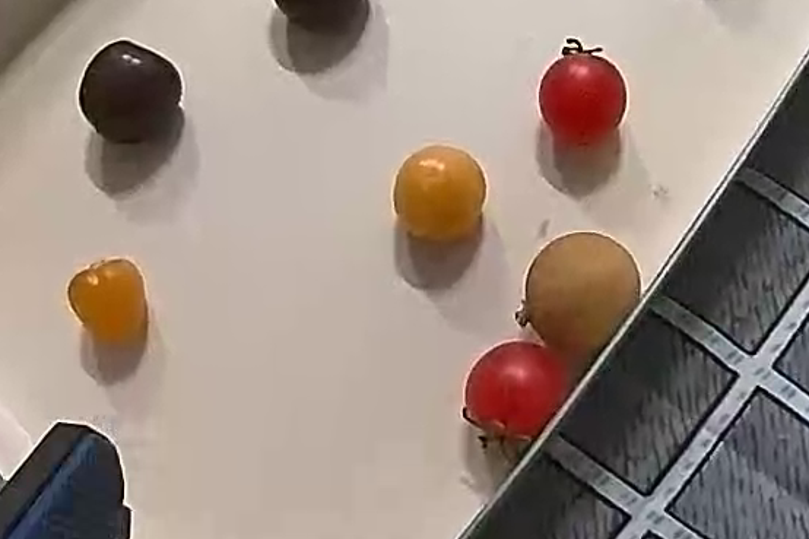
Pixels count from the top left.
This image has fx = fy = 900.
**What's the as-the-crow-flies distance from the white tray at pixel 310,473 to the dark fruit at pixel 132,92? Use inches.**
~4.2 in

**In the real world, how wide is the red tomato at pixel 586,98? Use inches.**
Somewhere near 0.9 in.

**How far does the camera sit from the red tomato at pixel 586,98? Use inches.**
Depth: 8.5 in.

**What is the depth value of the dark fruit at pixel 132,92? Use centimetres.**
The dark fruit at pixel 132,92 sits about 22.1 cm away.

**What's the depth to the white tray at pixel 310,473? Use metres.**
The white tray at pixel 310,473 sits about 0.198 m away.

